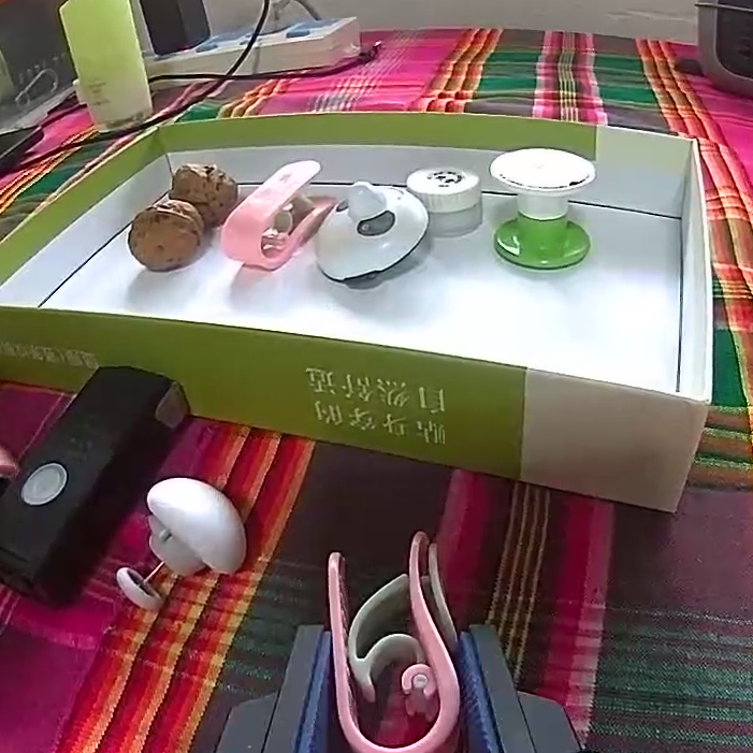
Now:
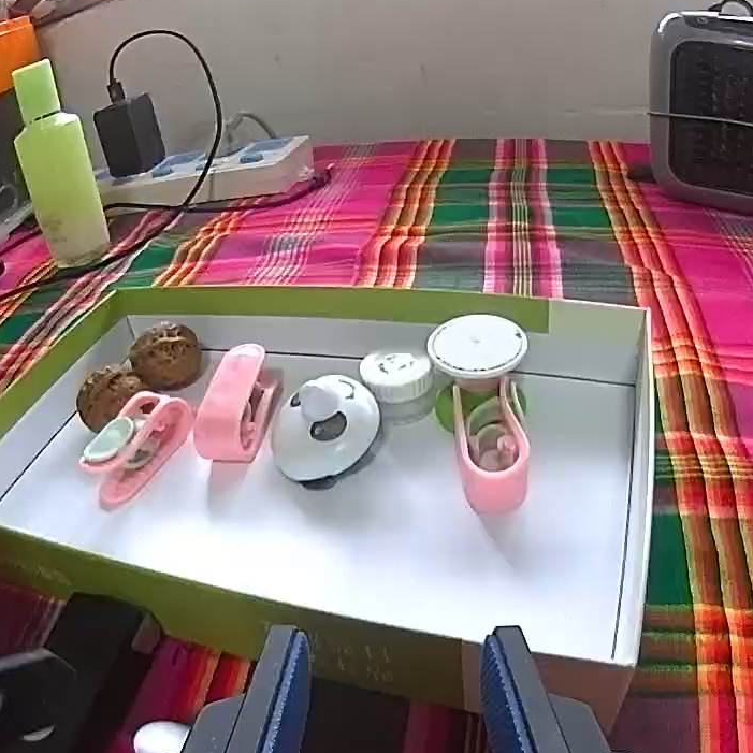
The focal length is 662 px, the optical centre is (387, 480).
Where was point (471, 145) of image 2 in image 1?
[518, 34]
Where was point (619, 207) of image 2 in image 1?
[665, 90]
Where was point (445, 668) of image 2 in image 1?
[502, 416]
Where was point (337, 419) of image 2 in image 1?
[385, 217]
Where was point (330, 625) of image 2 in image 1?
[381, 363]
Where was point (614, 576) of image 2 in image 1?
[666, 373]
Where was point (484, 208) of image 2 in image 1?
[532, 81]
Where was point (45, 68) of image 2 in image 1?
out of view
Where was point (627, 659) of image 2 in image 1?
[692, 399]
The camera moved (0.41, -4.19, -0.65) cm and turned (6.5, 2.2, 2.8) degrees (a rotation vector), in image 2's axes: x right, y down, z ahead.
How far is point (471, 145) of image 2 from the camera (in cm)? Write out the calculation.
Match in image 1: (518, 34)
Lens distortion: too large to triangulate
Depth by eye ≈ 49.9 cm
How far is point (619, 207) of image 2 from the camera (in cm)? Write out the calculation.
Match in image 1: (665, 90)
Lens distortion: too large to triangulate
Depth by eye ≈ 38.2 cm
